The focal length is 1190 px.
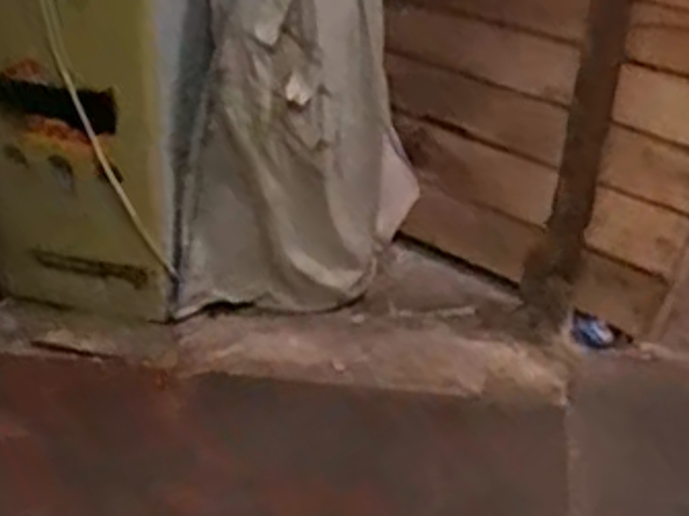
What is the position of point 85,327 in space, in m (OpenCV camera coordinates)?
(-0.375, 0.101, 1.731)

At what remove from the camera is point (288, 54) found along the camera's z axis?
5.341 ft

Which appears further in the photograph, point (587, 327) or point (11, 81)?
point (587, 327)

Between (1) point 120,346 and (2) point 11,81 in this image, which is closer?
(2) point 11,81

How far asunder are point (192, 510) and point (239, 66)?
0.62 metres

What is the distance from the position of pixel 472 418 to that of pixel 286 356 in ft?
0.91

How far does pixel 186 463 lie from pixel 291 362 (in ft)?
0.67

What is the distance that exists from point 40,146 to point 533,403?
737mm

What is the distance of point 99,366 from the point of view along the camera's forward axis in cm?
168.6

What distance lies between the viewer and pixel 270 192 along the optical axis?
1.64 metres

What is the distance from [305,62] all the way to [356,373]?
43.7cm

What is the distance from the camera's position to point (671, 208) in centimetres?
167.6

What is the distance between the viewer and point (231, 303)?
69.02 inches

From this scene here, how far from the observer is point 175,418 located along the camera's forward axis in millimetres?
1673

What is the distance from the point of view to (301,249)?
169.0 cm

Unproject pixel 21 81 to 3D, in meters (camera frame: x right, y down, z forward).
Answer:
(-0.400, -0.219, 1.487)

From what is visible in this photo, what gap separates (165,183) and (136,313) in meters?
0.21

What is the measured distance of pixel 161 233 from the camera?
5.648ft

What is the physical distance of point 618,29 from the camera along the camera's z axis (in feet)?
5.02

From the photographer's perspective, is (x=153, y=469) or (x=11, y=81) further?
(x=153, y=469)

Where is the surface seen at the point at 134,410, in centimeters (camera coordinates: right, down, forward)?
(-29.3, 21.3, 167.0)
